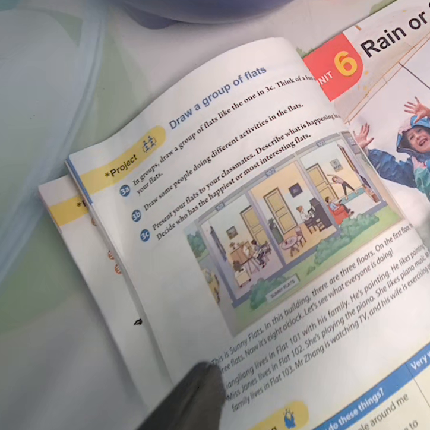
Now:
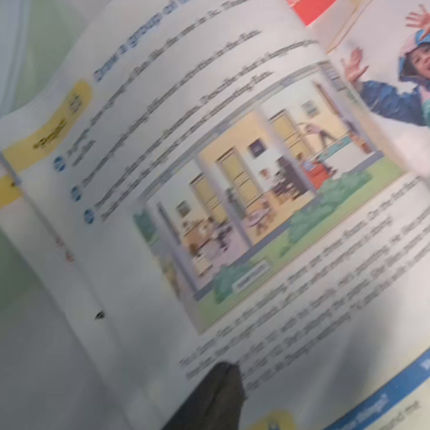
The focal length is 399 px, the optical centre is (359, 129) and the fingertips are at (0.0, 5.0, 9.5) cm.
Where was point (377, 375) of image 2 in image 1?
[375, 372]
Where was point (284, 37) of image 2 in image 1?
[319, 111]
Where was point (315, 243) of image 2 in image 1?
[335, 265]
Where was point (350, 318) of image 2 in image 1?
[357, 326]
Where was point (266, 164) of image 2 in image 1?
[301, 202]
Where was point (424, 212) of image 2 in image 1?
[415, 250]
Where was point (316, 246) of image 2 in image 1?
[335, 268]
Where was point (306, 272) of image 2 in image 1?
[326, 288]
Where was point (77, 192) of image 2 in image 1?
[138, 214]
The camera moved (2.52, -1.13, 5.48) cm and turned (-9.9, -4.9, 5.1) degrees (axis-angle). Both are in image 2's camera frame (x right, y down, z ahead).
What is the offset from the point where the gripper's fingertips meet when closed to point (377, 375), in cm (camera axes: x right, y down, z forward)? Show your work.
In image 1: (375, 372)
Lens distortion: small
Without the rotation = (375, 372) rotated by (9.9, 4.9, -5.1) degrees = (424, 284)
Disparity in y = 284 − 375 = -91 px
Pixels from centre = 284 − 129 = 155 px
Depth = (focal length × move down − pixels from centre × move ahead) / disparity = (399 × (-1.13) − 155 × 5.48) / (-91) = (-450.87 − 849.4) / (-91) = -1300.27 / (-91) = 14.3 cm
Right of the camera ≈ 0.6 cm
Down from the camera ≈ 8.2 cm
Offset = (right, down, depth) − fingertips = (0.6, 8.2, 14.3) − (0.0, 5.0, 9.5) = (0.6, 3.2, 4.8) cm
Would the fingertips close on that exact spot? no
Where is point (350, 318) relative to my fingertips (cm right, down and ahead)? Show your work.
In image 1: (357, 326)
Lens distortion: small
Without the rotation = (357, 326) rotated by (9.9, 4.9, -5.1) degrees = (404, 245)
Disparity in y = 245 − 318 = -73 px
Pixels from centre = 245 − 129 = 116 px
Depth = (focal length × move down − pixels from centre × move ahead) / disparity = (399 × (-1.13) − 116 × 5.48) / (-73) = (-450.87 − 635.68) / (-73) = -1086.55 / (-73) = 14.9 cm
Right of the camera ≈ -0.4 cm
Down from the camera ≈ 6.6 cm
Offset = (right, down, depth) − fingertips = (-0.4, 6.6, 14.9) − (0.0, 5.0, 9.5) = (-0.4, 1.6, 5.4) cm
Would the fingertips close on that exact spot? no
